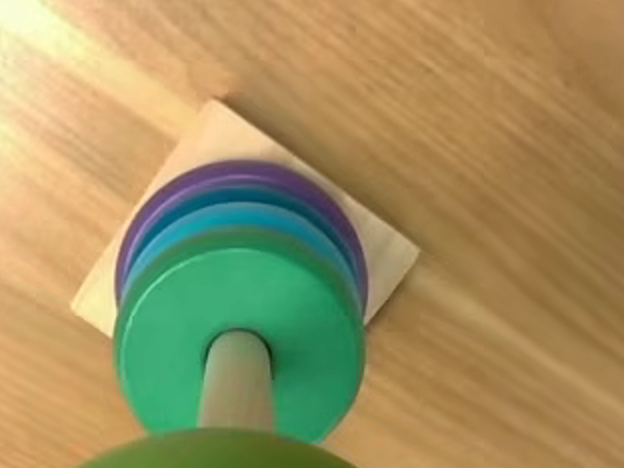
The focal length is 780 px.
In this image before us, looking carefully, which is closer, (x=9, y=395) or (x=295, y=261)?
(x=295, y=261)

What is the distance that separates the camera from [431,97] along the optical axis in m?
0.266

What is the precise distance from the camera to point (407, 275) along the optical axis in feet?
0.911

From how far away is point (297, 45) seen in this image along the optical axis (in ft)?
0.850

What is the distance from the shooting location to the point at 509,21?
26.4 centimetres

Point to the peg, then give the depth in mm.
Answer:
(237, 381), 160 mm

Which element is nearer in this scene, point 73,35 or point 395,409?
point 73,35

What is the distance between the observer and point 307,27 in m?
0.258

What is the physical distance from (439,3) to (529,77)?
0.126 feet

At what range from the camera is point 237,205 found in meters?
0.203

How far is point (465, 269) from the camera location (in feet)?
0.916

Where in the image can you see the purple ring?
(229,171)

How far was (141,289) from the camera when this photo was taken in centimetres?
18.7

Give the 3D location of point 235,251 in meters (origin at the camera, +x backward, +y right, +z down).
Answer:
(-0.179, -0.018, 0.004)

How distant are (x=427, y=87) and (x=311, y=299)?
0.110m

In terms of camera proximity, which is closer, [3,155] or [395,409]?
[3,155]

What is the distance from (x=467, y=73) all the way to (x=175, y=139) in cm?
9.8

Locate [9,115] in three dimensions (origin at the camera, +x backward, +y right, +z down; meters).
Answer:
(-0.255, -0.102, -0.040)

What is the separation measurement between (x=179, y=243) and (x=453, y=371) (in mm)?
137
